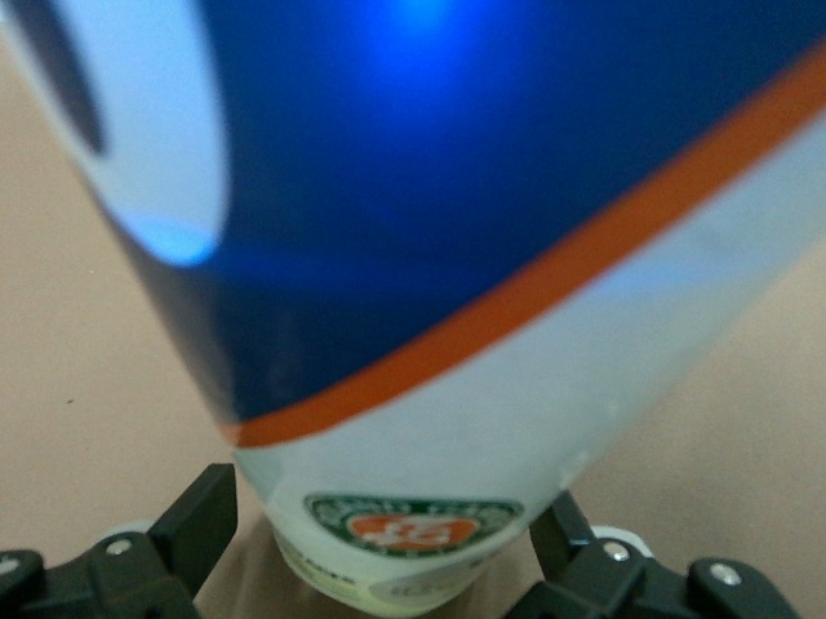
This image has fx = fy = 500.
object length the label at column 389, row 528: 4.2 cm
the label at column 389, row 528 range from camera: 11.1 cm
